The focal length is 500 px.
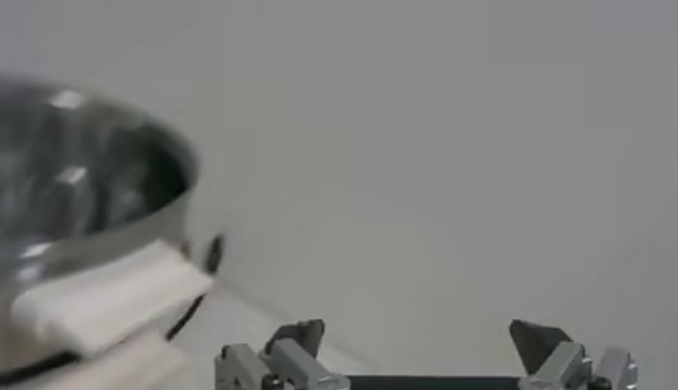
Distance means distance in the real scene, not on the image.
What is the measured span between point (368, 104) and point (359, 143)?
4.1 cm

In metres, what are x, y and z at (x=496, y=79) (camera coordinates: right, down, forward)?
(0.141, -0.104, 0.438)

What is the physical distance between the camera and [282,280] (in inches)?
23.32

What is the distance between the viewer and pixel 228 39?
0.60 metres

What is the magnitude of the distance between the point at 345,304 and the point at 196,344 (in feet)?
0.55

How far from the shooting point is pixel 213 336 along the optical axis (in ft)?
1.59

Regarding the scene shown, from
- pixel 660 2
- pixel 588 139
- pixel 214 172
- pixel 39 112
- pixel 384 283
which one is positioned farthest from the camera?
pixel 214 172

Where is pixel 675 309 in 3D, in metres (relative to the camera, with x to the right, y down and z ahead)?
(0.290, 0.098, 0.396)

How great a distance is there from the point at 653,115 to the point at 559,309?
0.19m

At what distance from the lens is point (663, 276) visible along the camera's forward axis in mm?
395

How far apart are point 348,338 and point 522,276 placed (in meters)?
0.19

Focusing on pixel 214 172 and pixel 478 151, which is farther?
pixel 214 172

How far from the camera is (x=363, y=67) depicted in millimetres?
509

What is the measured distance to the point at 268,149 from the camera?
1.947 ft

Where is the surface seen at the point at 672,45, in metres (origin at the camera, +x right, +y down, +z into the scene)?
(0.251, -0.113, 0.353)

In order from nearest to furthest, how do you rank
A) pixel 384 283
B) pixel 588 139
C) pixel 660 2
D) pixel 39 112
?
1. pixel 660 2
2. pixel 588 139
3. pixel 39 112
4. pixel 384 283

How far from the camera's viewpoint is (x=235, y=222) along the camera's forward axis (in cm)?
65.0

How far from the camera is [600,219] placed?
0.41 meters

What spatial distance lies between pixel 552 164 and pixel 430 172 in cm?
11.7

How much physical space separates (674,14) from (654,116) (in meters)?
0.08

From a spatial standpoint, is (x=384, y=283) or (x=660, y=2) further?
(x=384, y=283)

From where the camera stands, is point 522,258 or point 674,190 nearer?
point 674,190

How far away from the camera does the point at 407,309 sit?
1.769 ft
